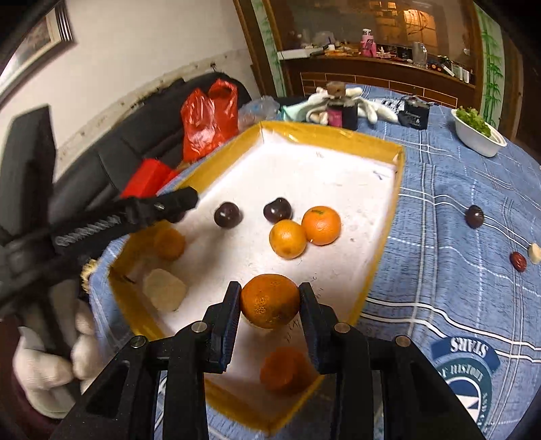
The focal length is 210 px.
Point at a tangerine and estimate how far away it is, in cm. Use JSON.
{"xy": [269, 305], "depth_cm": 10.0}
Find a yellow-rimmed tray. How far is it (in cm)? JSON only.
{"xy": [350, 248], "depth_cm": 18.1}
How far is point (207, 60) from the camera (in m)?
1.072
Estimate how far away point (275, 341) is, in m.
0.144
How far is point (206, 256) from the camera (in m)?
0.210
